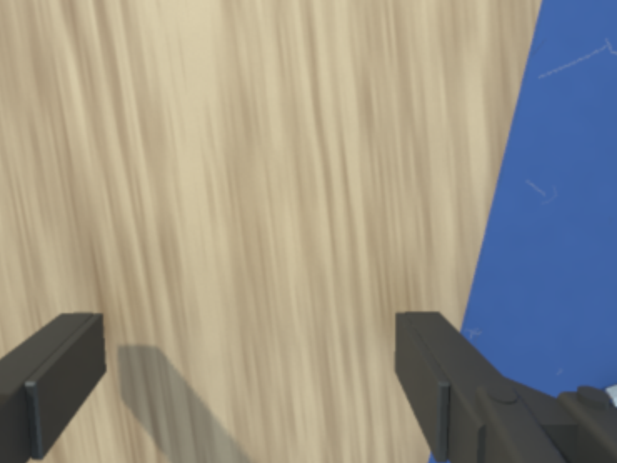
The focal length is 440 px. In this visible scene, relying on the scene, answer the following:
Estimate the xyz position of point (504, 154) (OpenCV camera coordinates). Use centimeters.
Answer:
(5.2, -2.1, 12.0)

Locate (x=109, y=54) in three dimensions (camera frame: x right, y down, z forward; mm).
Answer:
(-54, -48, 109)

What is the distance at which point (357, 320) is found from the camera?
13.0 centimetres

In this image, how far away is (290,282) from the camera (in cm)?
12.6

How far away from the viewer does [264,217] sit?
0.399ft

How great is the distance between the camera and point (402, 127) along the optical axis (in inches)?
4.64

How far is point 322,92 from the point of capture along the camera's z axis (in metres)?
0.12

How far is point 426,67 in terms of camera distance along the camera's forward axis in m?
0.11

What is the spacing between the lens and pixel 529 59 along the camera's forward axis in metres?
0.11

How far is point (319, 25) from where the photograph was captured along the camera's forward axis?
110 millimetres

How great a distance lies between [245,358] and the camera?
13.1 cm
